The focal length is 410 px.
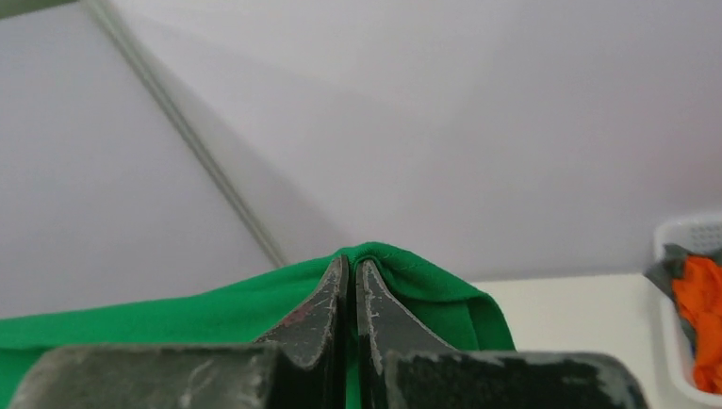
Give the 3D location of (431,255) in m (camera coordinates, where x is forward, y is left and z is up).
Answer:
(0.985, -0.170, -0.125)

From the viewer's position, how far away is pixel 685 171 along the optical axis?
25.44 inches

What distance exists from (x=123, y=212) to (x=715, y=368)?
1065mm

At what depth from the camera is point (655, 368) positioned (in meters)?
0.611

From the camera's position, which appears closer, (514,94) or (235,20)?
(514,94)

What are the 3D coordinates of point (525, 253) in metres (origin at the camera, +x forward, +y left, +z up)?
(0.868, -0.353, -0.106)

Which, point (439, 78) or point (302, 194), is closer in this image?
point (439, 78)

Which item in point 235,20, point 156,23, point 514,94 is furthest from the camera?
point 156,23

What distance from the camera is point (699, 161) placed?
63.0 cm

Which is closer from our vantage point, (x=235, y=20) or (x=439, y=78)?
(x=439, y=78)

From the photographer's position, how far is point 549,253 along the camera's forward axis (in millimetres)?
844

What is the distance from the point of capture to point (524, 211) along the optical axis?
80.9cm

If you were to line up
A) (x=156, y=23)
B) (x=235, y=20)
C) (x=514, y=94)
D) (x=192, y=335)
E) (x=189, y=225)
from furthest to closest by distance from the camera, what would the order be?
(x=189, y=225), (x=156, y=23), (x=235, y=20), (x=514, y=94), (x=192, y=335)

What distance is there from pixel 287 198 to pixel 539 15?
711 millimetres

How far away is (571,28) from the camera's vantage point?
0.591 metres

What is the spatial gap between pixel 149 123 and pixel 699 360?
112.2 cm

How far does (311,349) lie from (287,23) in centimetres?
79.5

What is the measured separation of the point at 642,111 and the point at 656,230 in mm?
222

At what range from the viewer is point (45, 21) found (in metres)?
0.827

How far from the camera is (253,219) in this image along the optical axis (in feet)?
3.829

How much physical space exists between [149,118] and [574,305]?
1.021m

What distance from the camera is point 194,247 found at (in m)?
1.032

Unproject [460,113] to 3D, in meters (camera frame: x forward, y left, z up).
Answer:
(0.741, -0.181, 0.165)
